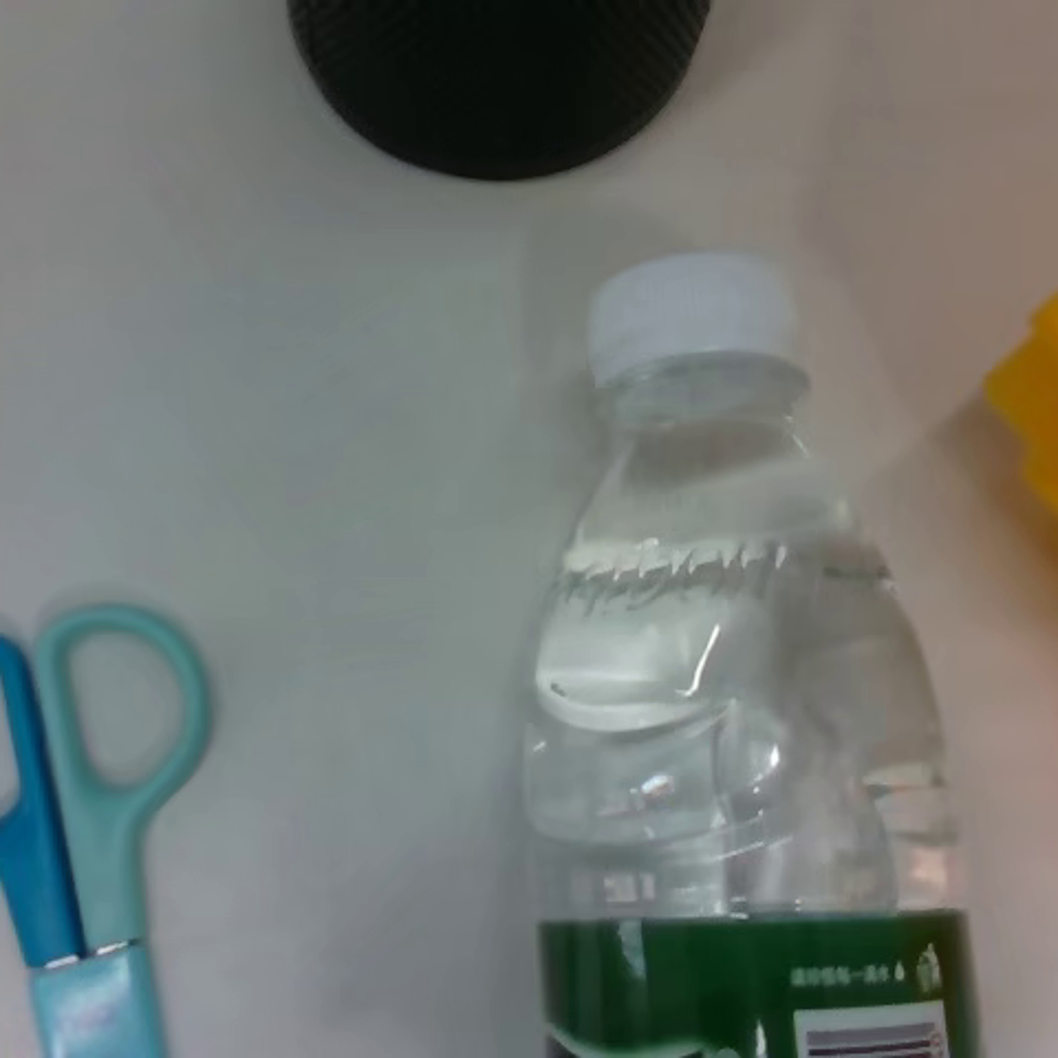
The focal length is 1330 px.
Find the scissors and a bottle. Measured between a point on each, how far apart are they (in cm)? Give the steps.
Scissors: pixel (62, 854), depth ≈ 21.0 cm
Bottle: pixel (488, 89), depth ≈ 21.7 cm
Offset across the image ≈ 13.9 cm
Depth offset = 21.7 - 21.0 = 0.7 cm
Distance = √(offset across the image² + depth offset²) = √(13.9² + 0.7²) = 13.9 cm
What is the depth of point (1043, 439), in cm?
19.4
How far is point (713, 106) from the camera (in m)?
0.249
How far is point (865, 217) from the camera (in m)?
0.244
